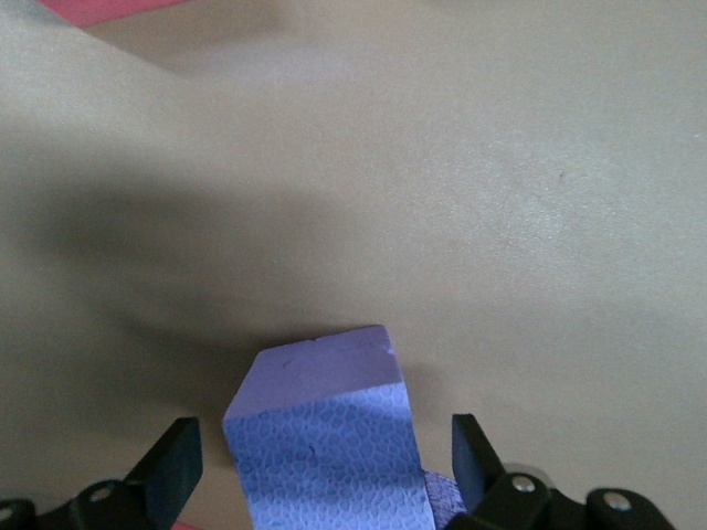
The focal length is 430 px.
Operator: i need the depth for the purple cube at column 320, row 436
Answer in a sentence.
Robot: From the lens, the purple cube at column 320, row 436 is about 13.2 centimetres away.
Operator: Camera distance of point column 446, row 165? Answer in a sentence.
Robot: From where the picture was taken, point column 446, row 165 is about 18.3 centimetres away.
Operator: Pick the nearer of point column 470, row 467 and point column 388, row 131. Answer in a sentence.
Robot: Between point column 388, row 131 and point column 470, row 467, the nearer to the camera turns out to be point column 470, row 467.
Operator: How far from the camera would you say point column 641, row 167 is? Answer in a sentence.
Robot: Measured from the camera, point column 641, row 167 is 18.5 centimetres away.
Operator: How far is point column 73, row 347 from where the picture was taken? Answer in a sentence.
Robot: The photo places point column 73, row 347 at a depth of 18.9 centimetres.
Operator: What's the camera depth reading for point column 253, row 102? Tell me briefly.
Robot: Point column 253, row 102 is at a depth of 17.7 centimetres.
